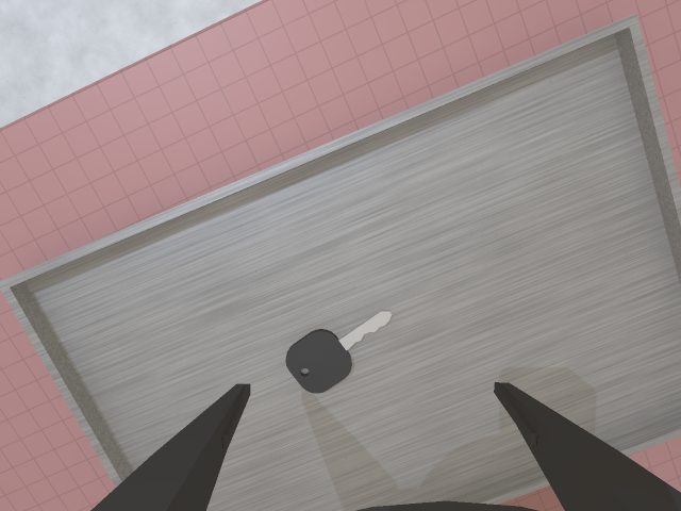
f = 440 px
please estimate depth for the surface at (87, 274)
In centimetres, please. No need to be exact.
Roughly 19 cm.
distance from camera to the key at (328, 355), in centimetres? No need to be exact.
Roughly 20 cm.
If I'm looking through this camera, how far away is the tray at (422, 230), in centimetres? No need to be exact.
Roughly 19 cm.
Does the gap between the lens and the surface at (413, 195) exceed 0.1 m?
Yep.
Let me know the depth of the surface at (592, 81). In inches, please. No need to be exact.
Roughly 7 in.
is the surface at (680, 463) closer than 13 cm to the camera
Nope.
